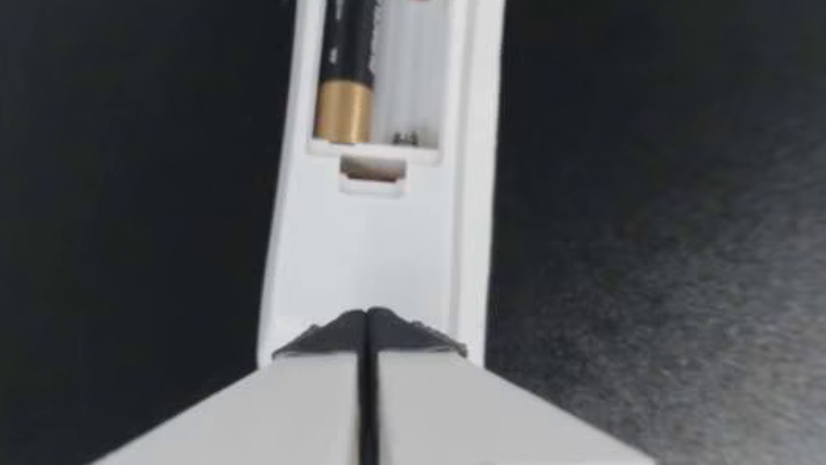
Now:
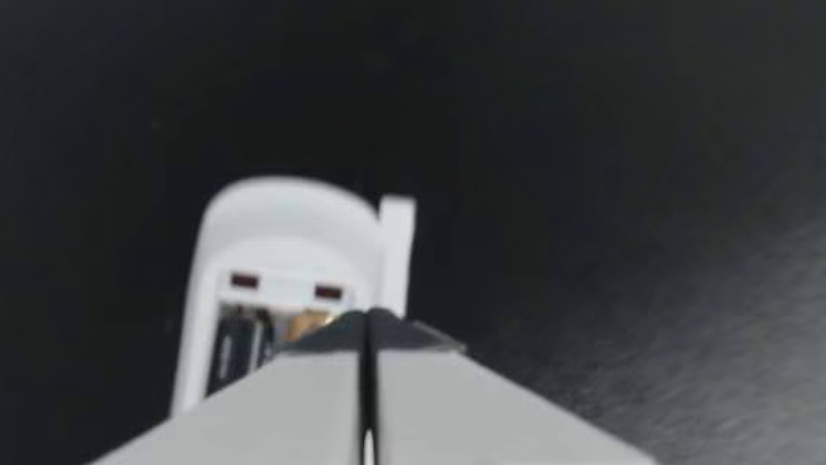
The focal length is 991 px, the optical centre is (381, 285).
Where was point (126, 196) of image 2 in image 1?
out of view
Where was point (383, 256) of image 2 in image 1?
out of view
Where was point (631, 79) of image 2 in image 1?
out of view
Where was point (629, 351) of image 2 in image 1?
[732, 5]
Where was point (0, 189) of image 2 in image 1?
out of view
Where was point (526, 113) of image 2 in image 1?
out of view
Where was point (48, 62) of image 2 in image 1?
out of view
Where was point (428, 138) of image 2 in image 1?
out of view
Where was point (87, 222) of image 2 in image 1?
out of view
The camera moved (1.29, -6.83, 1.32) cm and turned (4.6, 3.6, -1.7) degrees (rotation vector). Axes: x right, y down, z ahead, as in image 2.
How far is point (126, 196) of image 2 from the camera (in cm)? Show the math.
Match in image 1: out of view, so can't triangulate
Depth by eye ≈ 26.0 cm
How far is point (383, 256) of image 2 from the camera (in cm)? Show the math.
Match in image 1: out of view, so can't triangulate
Depth by eye ≈ 25.6 cm
